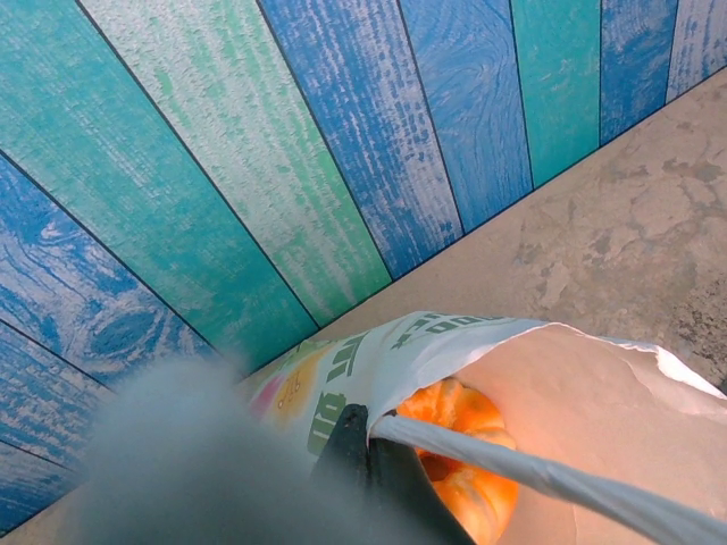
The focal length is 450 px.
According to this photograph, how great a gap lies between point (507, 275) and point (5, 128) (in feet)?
1.304

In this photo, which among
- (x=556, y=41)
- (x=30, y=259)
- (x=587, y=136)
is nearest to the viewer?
(x=30, y=259)

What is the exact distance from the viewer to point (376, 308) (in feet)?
1.474

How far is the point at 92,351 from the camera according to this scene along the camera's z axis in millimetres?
382

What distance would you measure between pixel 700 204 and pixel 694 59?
211 millimetres

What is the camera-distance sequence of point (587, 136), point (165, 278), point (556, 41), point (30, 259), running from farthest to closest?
point (587, 136) > point (556, 41) > point (165, 278) > point (30, 259)

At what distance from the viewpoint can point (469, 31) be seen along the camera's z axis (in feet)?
1.193

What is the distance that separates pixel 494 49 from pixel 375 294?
0.253 m

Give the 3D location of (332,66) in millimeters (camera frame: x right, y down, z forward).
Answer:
(-25, -156, 334)

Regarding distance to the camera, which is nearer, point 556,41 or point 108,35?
point 108,35

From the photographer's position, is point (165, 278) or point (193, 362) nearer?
point (165, 278)

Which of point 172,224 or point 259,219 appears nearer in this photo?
point 172,224

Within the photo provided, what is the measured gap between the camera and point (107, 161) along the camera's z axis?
0.306 metres

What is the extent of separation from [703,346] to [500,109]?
0.261 meters

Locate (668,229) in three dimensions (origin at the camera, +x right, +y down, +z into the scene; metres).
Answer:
(0.270, -0.038, 0.391)

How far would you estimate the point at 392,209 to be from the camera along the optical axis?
43.3 centimetres

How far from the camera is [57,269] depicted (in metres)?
0.332

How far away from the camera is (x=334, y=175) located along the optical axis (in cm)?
38.7

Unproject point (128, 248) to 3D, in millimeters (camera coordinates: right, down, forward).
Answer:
(-186, -20, 346)

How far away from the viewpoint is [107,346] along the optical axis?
386mm

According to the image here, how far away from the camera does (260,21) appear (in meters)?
0.298

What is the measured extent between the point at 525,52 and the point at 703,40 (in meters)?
0.245

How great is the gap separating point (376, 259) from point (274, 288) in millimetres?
108
